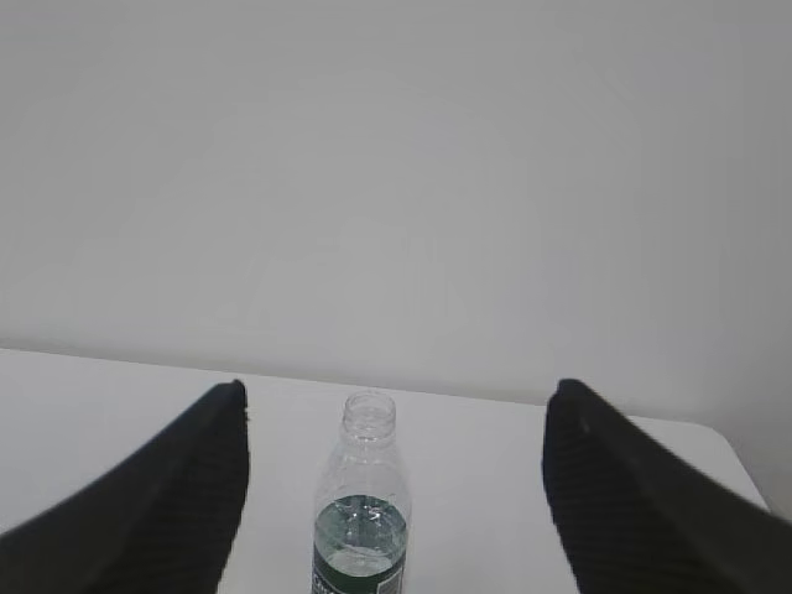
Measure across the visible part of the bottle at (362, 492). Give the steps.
Real span ≈ 5.3 cm
Opposite edges: (317, 491), (409, 494)
Span in pixels = √((409 - 317)² + (494 - 491)²) = 92 px
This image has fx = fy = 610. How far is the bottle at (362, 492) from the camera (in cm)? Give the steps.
Distance from the camera = focal length × real span / span in pixels = 610 × 5.3 / 92 = 35.1 cm
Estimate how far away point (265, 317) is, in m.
0.641
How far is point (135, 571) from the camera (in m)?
0.071
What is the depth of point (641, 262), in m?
0.577
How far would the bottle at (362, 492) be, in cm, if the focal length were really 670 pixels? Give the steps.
Distance from the camera = focal length × real span / span in pixels = 670 × 5.3 / 92 = 38.6 cm
